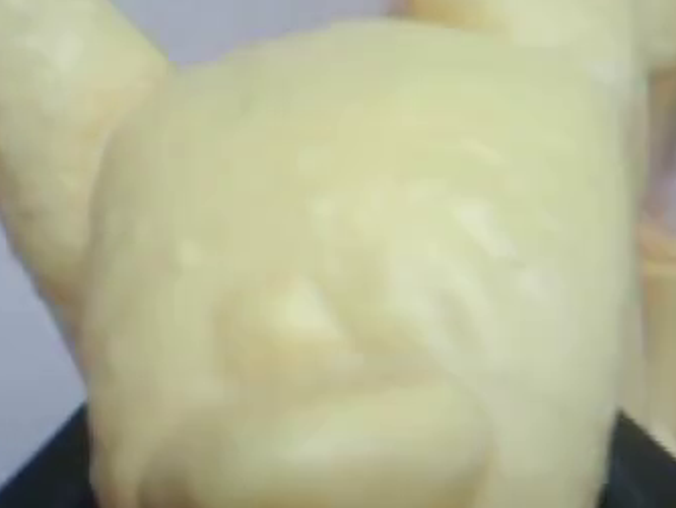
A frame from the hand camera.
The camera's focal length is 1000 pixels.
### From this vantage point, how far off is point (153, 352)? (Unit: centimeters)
The depth is 9 centimeters.

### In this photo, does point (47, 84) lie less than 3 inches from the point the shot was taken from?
No

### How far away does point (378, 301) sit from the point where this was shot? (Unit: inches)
Roughly 3 inches from the viewpoint.

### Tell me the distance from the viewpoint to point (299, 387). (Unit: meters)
It's about 0.08 meters away.

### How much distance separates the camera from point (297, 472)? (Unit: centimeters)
Close to 8 centimeters.

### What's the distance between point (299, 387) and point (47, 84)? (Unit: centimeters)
Around 4 centimeters, point to point.

